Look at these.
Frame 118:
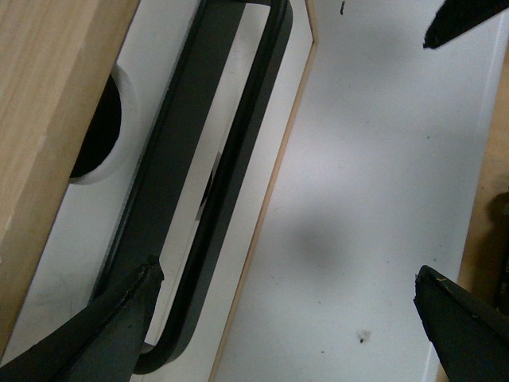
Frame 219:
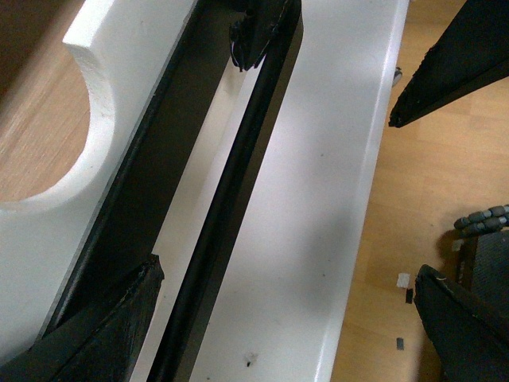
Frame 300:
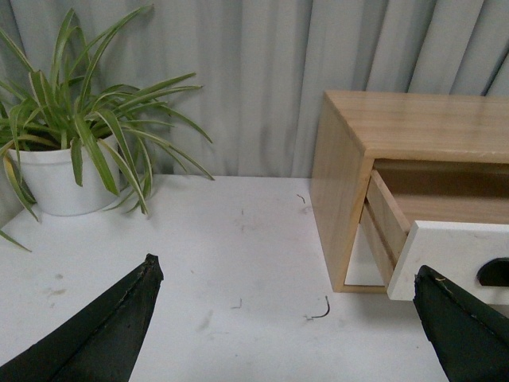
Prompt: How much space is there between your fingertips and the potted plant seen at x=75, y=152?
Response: 41.0 cm

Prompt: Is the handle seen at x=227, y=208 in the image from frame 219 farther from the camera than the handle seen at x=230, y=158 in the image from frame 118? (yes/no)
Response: No

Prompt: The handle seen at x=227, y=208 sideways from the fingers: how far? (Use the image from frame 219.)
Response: Left: 1.8 cm

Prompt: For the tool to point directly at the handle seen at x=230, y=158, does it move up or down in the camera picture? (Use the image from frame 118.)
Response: Up

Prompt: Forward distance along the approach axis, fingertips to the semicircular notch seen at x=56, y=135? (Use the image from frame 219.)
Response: 10.7 cm

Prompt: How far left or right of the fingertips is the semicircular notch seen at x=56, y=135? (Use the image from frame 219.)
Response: Left: 13.0 cm

